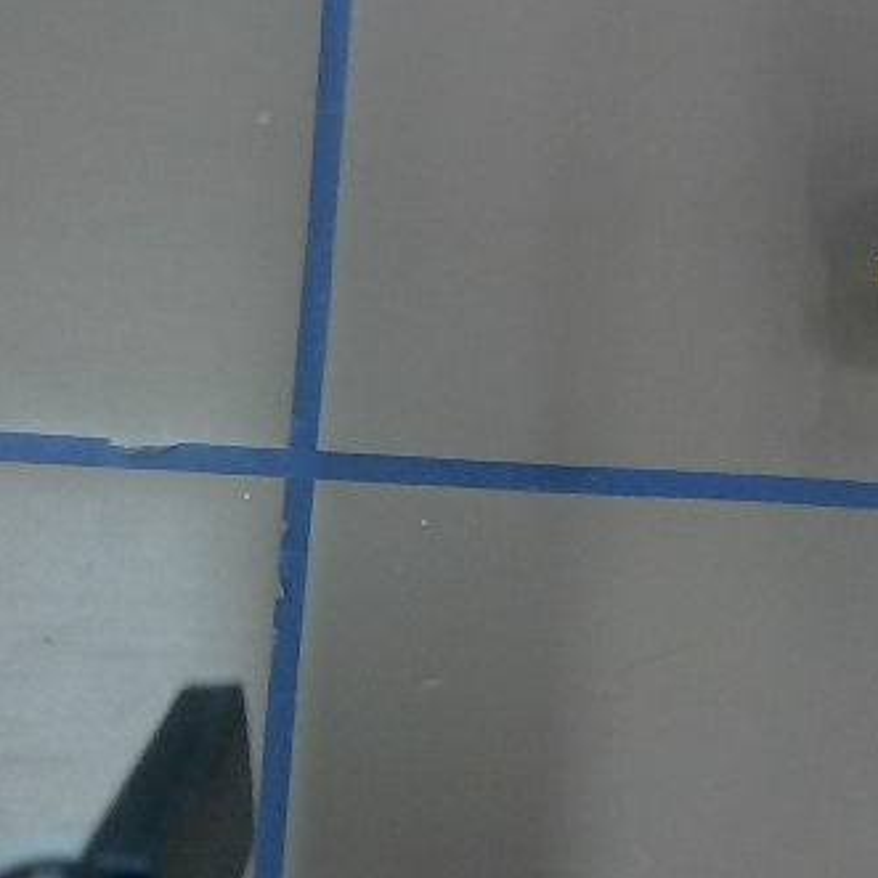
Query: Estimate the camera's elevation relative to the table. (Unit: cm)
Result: 42.3 centimetres
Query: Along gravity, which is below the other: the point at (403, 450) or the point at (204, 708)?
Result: The point at (403, 450)
